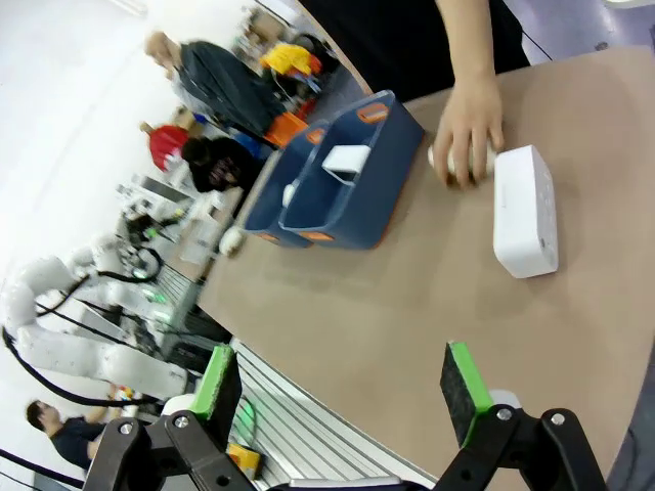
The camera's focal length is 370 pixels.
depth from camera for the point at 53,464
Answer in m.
2.76
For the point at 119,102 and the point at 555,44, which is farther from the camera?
point at 119,102
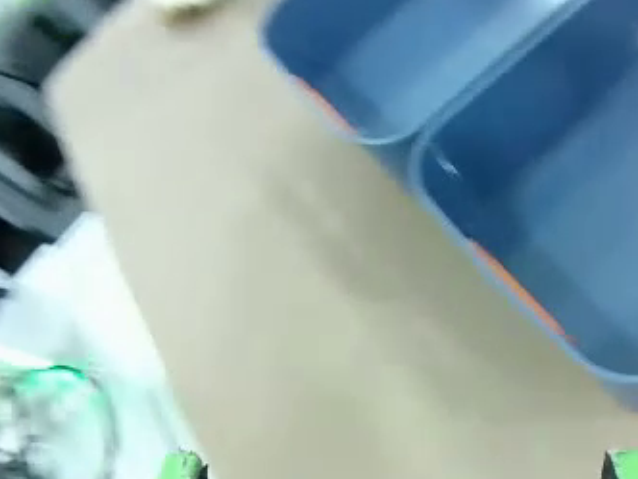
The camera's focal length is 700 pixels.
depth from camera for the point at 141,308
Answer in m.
0.60
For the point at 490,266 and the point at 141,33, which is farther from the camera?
point at 141,33
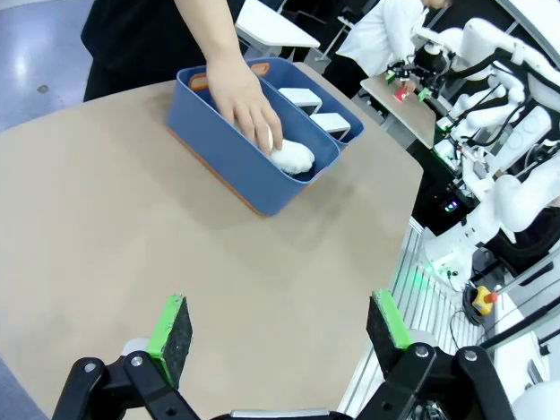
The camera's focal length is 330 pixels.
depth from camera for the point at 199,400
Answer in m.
0.29
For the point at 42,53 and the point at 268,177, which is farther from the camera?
point at 42,53
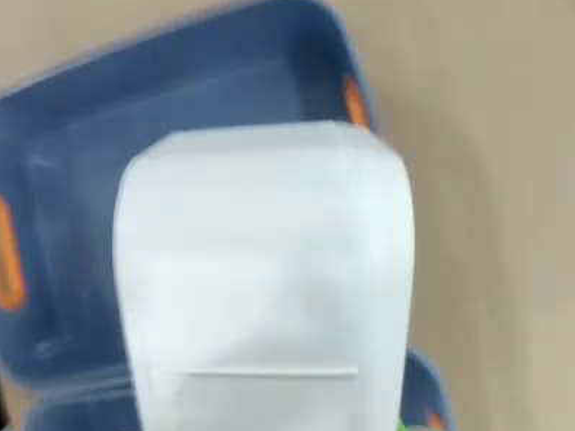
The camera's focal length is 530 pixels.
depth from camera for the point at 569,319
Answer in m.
0.35
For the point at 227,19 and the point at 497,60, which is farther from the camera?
point at 497,60
